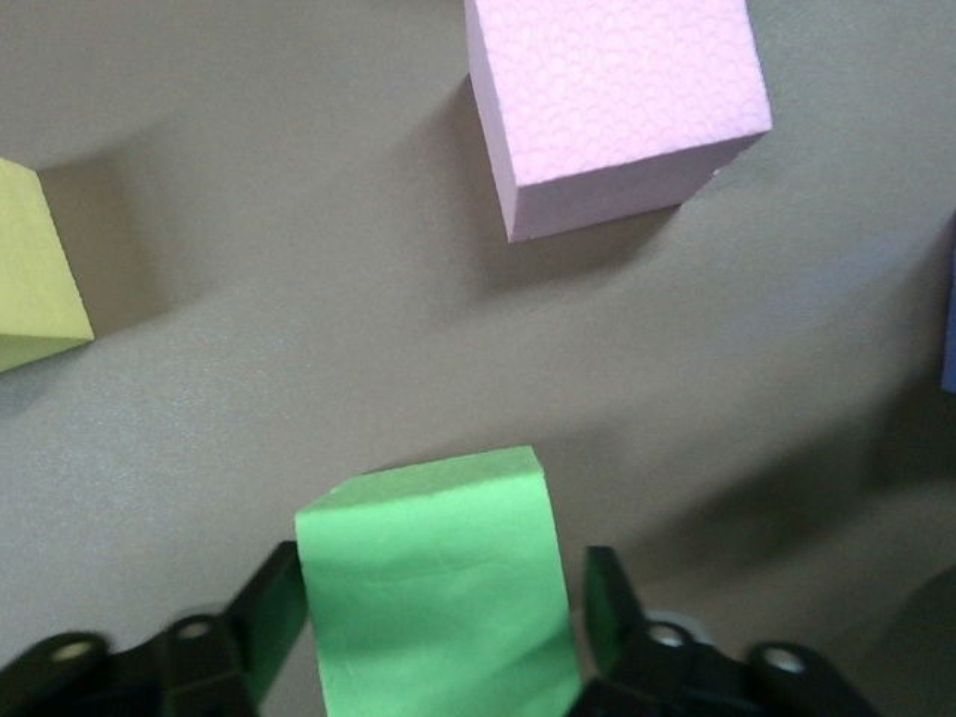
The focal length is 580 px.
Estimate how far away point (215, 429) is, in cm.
19.4
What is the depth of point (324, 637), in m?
0.13
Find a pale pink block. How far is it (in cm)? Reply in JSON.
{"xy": [616, 103], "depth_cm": 13.0}
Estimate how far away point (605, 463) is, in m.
0.19
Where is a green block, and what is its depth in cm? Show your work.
Position in the image: (436, 593)
Endpoints: (312, 620), (562, 577)
Span in the image = √((562 - 312)² + (620 - 577)²) = 254 px
Actual span ≈ 5.9 cm
Depth = focal length × actual span / span in the image = 580 × 5.9 / 254 = 13.5 cm
